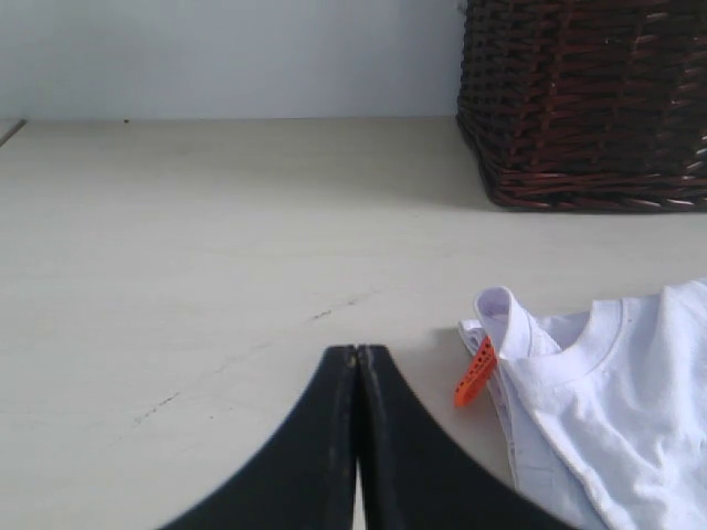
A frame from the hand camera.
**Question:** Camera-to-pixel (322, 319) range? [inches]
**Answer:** 15.1in

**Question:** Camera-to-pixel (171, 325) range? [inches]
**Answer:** 15.0in

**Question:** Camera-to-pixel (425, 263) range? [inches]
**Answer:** 17.2in

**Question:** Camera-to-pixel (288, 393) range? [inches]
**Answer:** 13.0in

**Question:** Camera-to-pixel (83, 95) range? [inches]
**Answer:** 26.1in

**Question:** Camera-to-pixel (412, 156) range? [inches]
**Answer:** 23.6in

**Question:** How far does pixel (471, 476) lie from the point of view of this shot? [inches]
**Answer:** 2.7in

